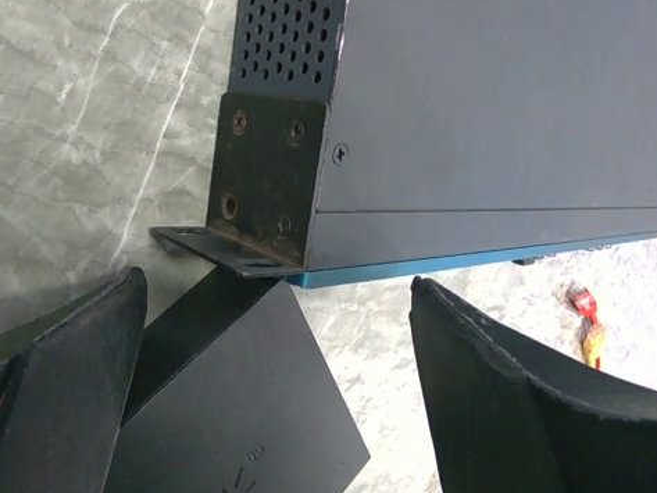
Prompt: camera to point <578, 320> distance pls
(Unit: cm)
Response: Roughly 42.9 cm.

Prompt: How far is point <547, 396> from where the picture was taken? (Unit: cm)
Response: Roughly 7.2 cm.

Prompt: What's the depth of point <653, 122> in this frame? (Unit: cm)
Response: Roughly 30.0 cm.

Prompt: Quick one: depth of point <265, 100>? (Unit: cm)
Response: Roughly 14.0 cm.

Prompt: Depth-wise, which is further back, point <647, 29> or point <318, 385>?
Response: Point <647, 29>.

